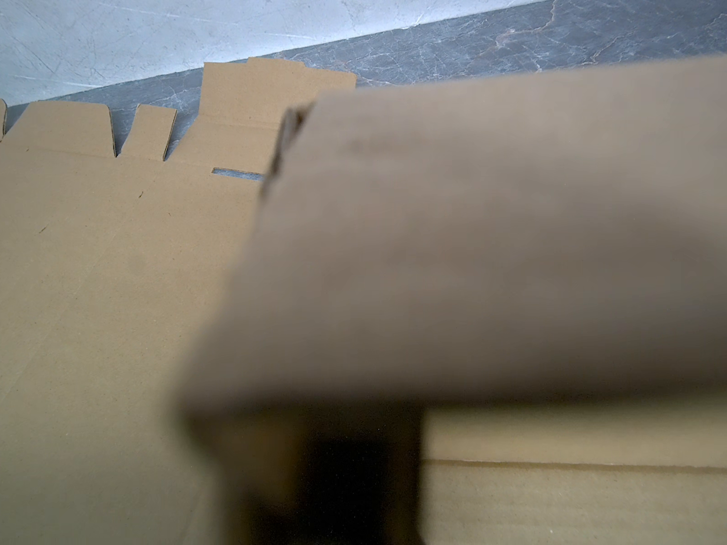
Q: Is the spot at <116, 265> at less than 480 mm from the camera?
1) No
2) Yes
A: 2) Yes
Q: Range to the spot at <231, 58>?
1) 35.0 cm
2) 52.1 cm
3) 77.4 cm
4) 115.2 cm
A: 1) 35.0 cm
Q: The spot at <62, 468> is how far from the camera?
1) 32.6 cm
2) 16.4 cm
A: 2) 16.4 cm
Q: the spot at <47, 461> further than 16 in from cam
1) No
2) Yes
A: 1) No
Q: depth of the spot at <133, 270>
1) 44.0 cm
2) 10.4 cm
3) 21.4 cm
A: 3) 21.4 cm
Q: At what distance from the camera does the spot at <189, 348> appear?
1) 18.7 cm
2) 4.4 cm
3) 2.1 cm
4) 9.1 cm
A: 1) 18.7 cm
